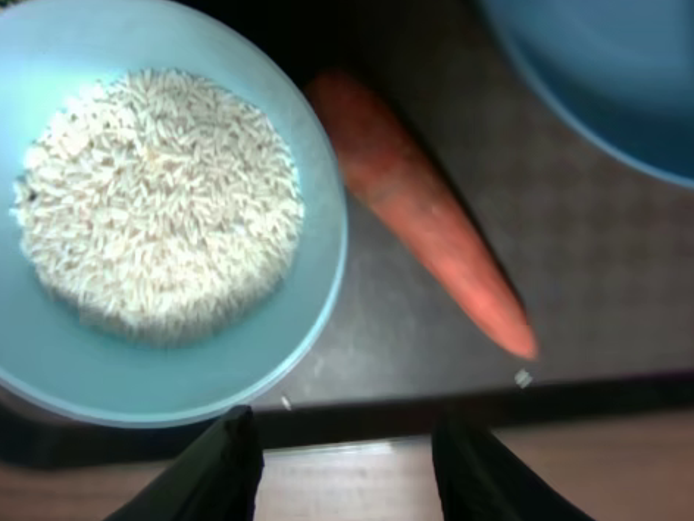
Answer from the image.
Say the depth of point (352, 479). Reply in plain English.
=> Depth: 21.5 centimetres.
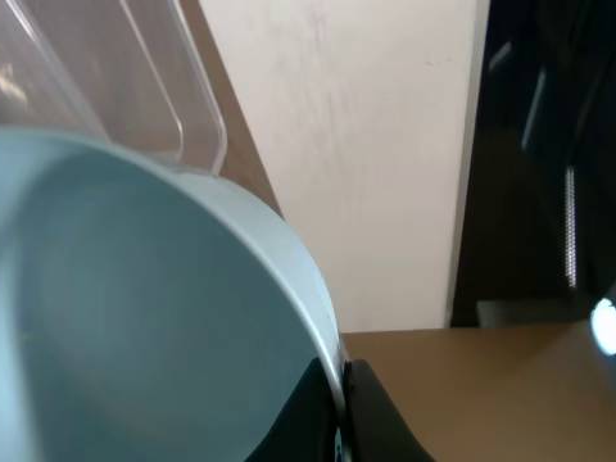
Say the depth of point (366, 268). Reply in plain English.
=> Depth: 101.9 centimetres.
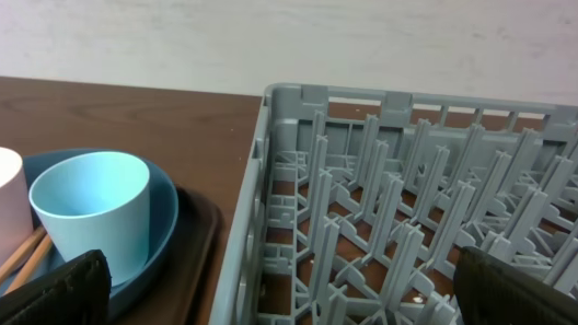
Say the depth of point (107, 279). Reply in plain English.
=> Depth: 9.5 centimetres.
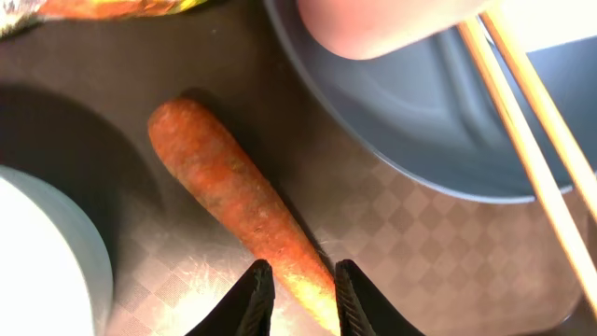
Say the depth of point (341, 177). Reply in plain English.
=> Depth: 15.3 centimetres.
